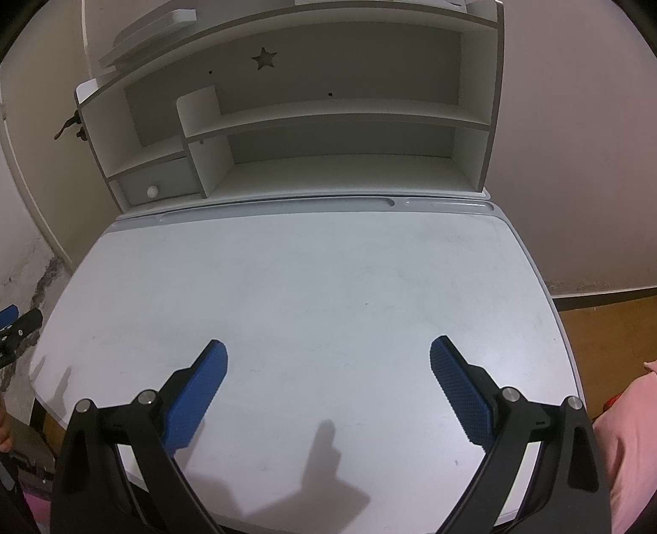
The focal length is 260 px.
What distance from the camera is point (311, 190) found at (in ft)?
1.313

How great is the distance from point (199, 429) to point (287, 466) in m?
0.084

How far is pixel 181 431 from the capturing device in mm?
61

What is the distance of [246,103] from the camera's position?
429 millimetres

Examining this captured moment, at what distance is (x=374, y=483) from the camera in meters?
0.139

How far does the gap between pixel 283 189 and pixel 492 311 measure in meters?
0.352

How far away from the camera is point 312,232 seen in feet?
1.097

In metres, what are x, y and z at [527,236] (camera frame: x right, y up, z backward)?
(0.609, 0.095, -0.622)

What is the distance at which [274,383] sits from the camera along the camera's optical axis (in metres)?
0.204

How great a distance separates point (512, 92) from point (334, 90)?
0.385 m

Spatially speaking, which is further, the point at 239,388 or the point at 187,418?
the point at 239,388

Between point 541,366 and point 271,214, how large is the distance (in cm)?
38.9

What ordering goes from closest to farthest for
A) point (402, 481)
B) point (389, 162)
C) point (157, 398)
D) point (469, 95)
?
1. point (157, 398)
2. point (402, 481)
3. point (469, 95)
4. point (389, 162)

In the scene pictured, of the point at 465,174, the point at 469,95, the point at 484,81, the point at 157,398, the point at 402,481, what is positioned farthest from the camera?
the point at 465,174

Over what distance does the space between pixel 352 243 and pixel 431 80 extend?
1.199 ft

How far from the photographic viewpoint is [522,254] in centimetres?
27.5

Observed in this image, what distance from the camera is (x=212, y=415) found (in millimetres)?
183

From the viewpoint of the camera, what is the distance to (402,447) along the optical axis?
15.6 centimetres

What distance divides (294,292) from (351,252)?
83mm

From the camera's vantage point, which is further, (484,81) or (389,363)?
(484,81)

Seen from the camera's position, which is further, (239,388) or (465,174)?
(465,174)

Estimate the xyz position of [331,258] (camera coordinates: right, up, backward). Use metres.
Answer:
(0.004, 0.010, -0.299)

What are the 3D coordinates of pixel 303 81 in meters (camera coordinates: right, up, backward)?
(-0.047, 0.348, -0.397)
